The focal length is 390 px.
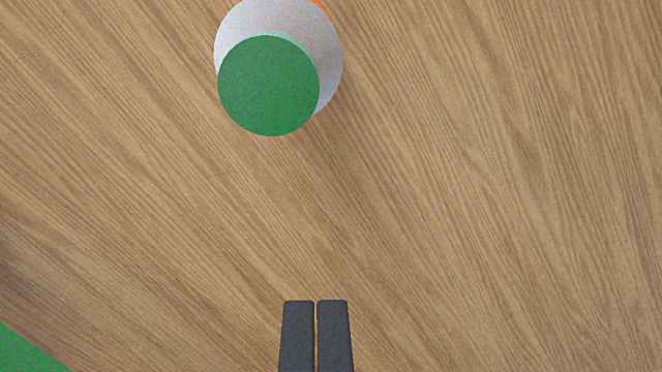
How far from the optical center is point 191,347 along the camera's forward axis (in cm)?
35.4

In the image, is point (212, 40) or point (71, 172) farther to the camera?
point (71, 172)

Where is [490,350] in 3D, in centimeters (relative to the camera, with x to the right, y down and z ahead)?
(15.3, 15.8, 37.3)

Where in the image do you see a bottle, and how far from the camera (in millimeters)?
(276, 64), 112 millimeters

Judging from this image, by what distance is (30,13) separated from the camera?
0.725 feet

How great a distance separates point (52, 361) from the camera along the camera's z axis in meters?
1.548

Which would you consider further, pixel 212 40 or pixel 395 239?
pixel 395 239

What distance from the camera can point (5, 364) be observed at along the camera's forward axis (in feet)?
5.070

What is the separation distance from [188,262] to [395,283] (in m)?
0.169

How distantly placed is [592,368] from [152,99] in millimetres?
468

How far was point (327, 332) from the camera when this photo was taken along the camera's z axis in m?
0.108

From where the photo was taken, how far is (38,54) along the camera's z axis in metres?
0.231

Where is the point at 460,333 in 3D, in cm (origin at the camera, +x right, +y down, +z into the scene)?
(12.0, 13.6, 36.0)

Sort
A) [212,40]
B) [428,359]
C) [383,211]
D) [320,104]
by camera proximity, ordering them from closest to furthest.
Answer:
[320,104] < [212,40] < [383,211] < [428,359]

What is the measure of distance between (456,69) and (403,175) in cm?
7.8

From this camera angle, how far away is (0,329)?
145.6cm

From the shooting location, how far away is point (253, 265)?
0.312 metres

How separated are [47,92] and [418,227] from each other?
26.6 centimetres
